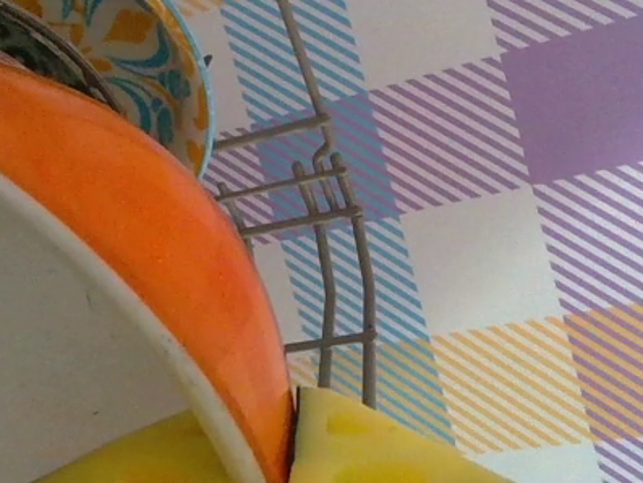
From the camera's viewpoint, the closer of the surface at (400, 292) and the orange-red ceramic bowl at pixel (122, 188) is the orange-red ceramic bowl at pixel (122, 188).
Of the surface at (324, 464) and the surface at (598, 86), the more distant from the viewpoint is the surface at (598, 86).
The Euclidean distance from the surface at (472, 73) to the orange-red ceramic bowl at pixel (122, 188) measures 15.0 in.
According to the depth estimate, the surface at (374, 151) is 17.3 in from the camera.
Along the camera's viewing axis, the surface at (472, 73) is 16.4 in out.
